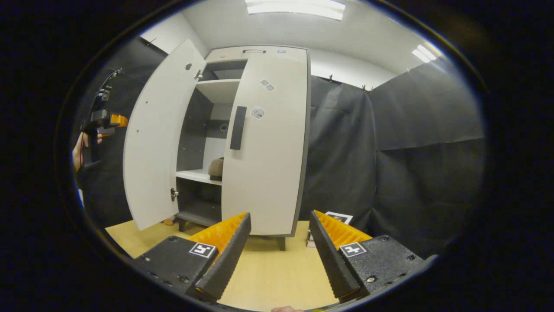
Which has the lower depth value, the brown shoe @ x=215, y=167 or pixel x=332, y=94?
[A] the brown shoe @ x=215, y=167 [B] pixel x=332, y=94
A
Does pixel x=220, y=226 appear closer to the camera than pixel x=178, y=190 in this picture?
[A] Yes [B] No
A
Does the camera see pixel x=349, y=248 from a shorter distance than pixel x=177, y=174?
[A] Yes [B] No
A
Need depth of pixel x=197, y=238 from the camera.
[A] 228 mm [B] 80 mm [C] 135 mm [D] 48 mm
B
